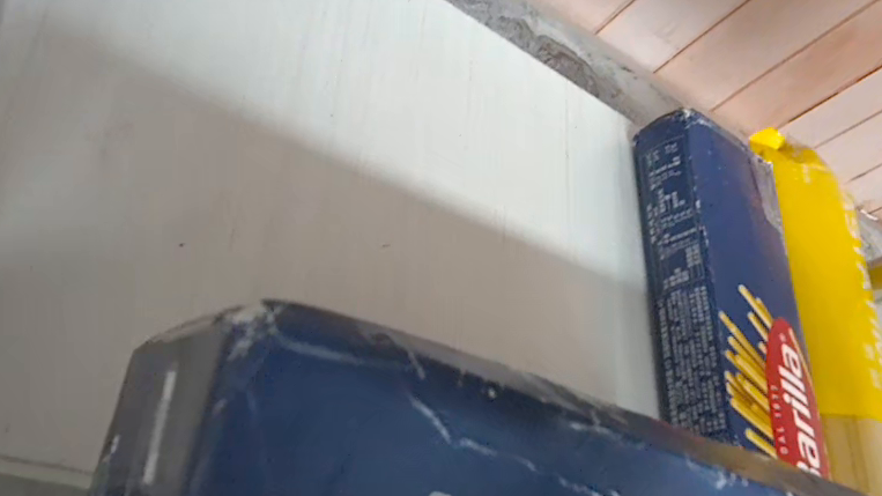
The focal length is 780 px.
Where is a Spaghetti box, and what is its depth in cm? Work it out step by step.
Location: (717, 265)
Endpoints: (650, 313), (791, 286)
Size in the image = √((791 − 650)² + (313 − 286)²) = 144 px
True size ≈ 6.3 cm
Distance from the camera = focal length × true size / size in the image = 780 × 6.3 / 144 = 34.1 cm
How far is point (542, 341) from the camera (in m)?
0.292
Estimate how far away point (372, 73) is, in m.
0.281
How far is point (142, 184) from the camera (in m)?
0.213
